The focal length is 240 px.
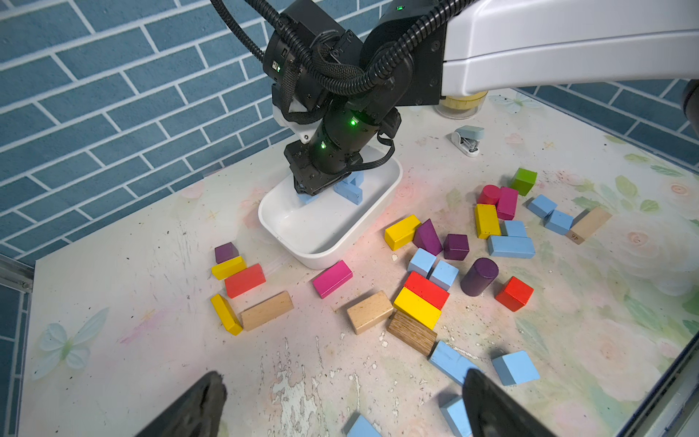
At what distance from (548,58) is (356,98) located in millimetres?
128

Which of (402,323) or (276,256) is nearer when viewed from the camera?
(402,323)

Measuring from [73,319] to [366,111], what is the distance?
54.1 centimetres

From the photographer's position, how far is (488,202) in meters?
0.421

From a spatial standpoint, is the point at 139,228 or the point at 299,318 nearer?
the point at 299,318

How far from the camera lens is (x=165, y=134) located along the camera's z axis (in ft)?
1.543

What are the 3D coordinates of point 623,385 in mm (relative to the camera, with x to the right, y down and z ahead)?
(339, 168, 292)

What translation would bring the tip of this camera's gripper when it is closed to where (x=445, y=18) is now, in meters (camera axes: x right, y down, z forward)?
(0.068, -0.182, 0.064)

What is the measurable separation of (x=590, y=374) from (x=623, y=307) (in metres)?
0.113

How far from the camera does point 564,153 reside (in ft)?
1.633

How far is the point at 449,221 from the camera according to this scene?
1.417 ft

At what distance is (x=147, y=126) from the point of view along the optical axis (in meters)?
0.447

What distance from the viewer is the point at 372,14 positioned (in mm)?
569

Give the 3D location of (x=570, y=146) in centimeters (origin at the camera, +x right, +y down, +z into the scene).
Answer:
(47.5, -17.1, 50.6)

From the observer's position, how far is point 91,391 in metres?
0.336

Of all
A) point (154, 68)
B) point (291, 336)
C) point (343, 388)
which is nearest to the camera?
point (343, 388)

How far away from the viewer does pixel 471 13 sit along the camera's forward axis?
153 millimetres

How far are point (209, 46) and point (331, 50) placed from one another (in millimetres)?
343

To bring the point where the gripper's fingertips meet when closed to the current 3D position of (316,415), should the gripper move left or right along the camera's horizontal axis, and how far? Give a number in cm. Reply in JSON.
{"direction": "left", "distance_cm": 3.1}

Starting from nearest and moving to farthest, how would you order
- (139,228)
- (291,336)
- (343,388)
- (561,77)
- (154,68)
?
(561,77)
(343,388)
(291,336)
(154,68)
(139,228)

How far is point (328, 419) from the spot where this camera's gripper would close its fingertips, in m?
0.258

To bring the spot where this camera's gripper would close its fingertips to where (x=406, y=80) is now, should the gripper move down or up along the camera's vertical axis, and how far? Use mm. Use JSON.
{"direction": "up", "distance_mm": 157}

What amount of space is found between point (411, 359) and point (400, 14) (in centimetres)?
34.1

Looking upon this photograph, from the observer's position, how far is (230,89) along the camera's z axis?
0.491 m

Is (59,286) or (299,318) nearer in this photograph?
(299,318)

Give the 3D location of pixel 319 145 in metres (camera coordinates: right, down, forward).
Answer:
(-0.025, -0.095, 0.280)

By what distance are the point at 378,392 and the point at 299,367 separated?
10.7 centimetres
